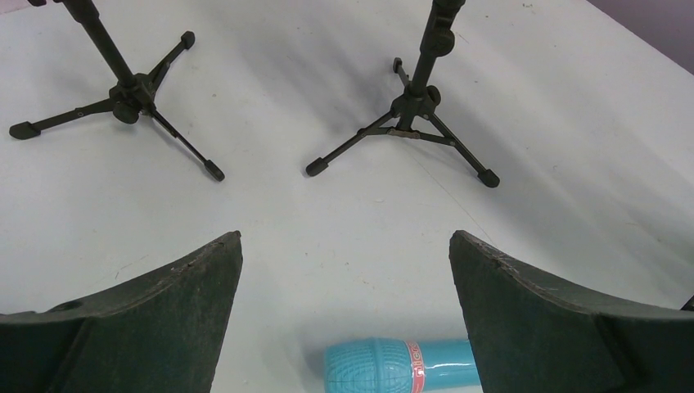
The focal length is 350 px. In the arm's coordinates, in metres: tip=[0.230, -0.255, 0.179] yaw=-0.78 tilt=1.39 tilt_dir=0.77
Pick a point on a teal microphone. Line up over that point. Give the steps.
Teal microphone: pixel (371, 364)
Going straight down, the gripper lands at: (330, 319)
Offset right in the picture ≈ 0.029 m
Offset up in the picture ≈ -0.038 m
Picture right, in the arm's axes = (cos(yaw), sin(yaw)) = (cos(-0.78), sin(-0.78)) = (0.711, -0.703)
Picture up, in the arm's axes = (-sin(yaw), cos(yaw)) = (0.703, 0.711)
Move = offset right × picture right + offset up × picture up = 0.029 × (0.711, -0.703) + (-0.038) × (0.703, 0.711) = (-0.006, -0.047) m
Goal = tip + move = (0.230, -0.255) + (-0.006, -0.047) = (0.224, -0.302) m
Distance to move = √((-0.006)² + (-0.047)²) = 0.047 m
Lined up before moving (within 0.02 m)? 0.047 ≥ 0.02, so no
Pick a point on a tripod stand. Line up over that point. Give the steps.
Tripod stand: pixel (128, 101)
Going straight down, the gripper lands at: (330, 319)
Offset right in the picture ≈ -0.204 m
Offset up in the picture ≈ 0.196 m
Picture right, in the arm's axes = (cos(yaw), sin(yaw)) = (cos(-0.78), sin(-0.78)) = (0.711, -0.703)
Picture up, in the arm's axes = (-sin(yaw), cos(yaw)) = (0.703, 0.711)
Move = offset right × picture right + offset up × picture up = -0.204 × (0.711, -0.703) + 0.196 × (0.703, 0.711) = (-0.007, 0.283) m
Goal = tip + move = (0.230, -0.255) + (-0.007, 0.283) = (0.223, 0.028) m
Distance to move = √((-0.007)² + 0.283²) = 0.283 m
Lined up before moving (within 0.02 m)? 0.283 ≥ 0.02, so no
